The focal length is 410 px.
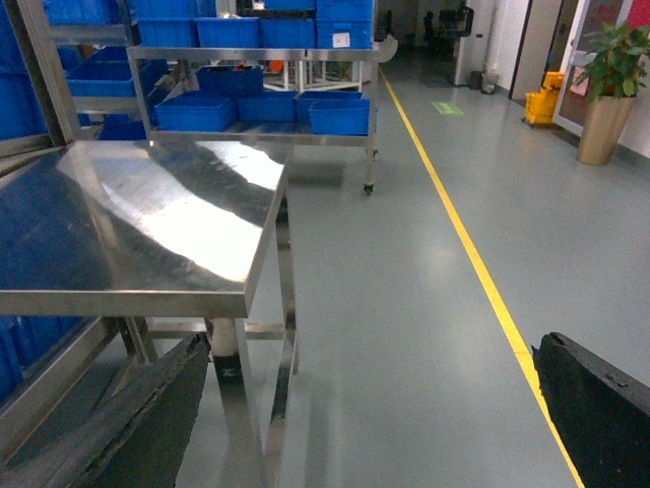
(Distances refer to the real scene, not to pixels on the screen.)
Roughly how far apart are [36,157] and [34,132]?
0.425 ft

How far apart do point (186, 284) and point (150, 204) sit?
27.1 centimetres

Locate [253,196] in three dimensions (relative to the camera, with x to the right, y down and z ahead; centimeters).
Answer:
(-13.8, -9.8, 72.0)

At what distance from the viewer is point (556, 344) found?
9.3cm

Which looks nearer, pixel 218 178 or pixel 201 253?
pixel 201 253

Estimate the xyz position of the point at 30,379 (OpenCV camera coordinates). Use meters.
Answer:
(-0.715, 0.303, 0.969)

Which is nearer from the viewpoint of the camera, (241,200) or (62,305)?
(62,305)

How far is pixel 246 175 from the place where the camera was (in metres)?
0.81

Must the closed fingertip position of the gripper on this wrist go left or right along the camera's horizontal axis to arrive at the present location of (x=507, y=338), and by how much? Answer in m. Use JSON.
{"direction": "right", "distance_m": 0.658}

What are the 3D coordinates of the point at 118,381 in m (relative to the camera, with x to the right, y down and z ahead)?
(-0.658, 0.399, 1.255)

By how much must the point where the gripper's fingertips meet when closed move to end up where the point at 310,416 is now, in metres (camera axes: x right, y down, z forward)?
(-0.075, 0.477, 1.141)

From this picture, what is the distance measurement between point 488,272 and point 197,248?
1.66 m

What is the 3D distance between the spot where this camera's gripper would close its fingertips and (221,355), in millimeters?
466

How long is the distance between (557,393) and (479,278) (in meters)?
1.92

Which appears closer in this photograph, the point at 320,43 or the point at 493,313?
the point at 493,313

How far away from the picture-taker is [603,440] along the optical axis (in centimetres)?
7.9

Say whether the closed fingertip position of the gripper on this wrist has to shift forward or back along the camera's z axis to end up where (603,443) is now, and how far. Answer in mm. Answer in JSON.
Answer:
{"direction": "back", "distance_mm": 23}

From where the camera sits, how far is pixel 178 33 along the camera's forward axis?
7.715 ft

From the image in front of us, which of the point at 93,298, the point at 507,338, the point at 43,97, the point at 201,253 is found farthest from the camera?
the point at 507,338

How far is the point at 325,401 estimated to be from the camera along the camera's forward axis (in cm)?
129.2

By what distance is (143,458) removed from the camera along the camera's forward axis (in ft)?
0.24

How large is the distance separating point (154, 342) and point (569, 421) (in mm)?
1410

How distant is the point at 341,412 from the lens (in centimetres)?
125.7

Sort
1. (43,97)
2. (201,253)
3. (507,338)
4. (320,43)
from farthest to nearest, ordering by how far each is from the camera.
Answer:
(320,43) > (507,338) > (43,97) > (201,253)

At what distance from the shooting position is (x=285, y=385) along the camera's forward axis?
1.09m

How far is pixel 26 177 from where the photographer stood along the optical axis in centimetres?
79.6

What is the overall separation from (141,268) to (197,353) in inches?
18.59
